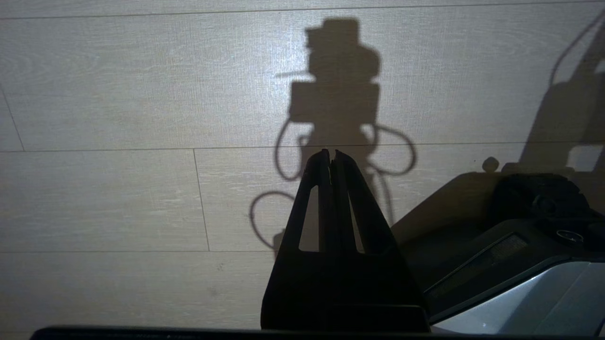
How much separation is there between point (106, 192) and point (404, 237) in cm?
52.1

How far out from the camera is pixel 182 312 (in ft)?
1.99

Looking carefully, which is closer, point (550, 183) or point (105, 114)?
point (550, 183)

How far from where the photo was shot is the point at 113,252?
56.1cm

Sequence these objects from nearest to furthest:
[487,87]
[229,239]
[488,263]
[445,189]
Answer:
1. [488,263]
2. [487,87]
3. [445,189]
4. [229,239]

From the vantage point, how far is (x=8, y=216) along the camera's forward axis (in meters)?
0.54

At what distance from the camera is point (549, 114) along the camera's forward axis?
1.524ft

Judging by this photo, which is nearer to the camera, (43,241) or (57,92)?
(57,92)

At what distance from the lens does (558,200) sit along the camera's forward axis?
393 mm

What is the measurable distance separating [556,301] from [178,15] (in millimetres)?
552

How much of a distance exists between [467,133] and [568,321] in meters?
0.28

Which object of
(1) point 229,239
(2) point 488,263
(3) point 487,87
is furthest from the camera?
(1) point 229,239

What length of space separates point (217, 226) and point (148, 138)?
18.4cm

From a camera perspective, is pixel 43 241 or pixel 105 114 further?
pixel 43 241

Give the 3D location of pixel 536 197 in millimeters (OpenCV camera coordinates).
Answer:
(305, 31, 399)

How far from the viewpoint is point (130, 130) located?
480 millimetres

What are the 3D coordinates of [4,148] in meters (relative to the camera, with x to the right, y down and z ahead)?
(-0.494, -0.041, 0.499)

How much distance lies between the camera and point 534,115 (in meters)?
0.47

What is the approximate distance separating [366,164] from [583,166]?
35.1cm

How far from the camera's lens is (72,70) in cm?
45.2

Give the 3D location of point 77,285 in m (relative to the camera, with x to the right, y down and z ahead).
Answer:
(-0.442, 0.218, 0.590)

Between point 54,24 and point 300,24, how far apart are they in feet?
1.15

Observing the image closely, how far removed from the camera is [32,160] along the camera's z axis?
50.3cm
